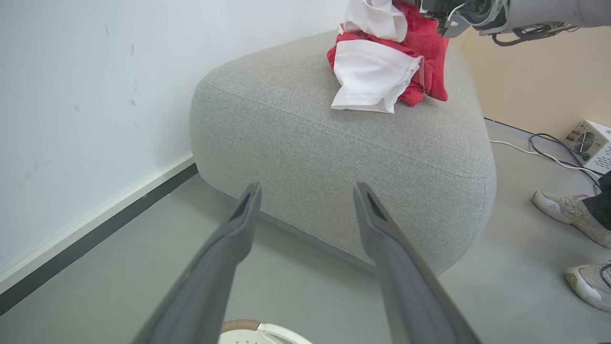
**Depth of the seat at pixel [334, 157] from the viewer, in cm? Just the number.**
34.3

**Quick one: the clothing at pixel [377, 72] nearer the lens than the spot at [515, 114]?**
yes

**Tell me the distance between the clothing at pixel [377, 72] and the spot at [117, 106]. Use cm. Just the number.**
45.4

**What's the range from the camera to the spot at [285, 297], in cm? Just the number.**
45.1

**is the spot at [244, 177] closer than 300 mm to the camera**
no

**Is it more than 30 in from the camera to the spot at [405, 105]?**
no

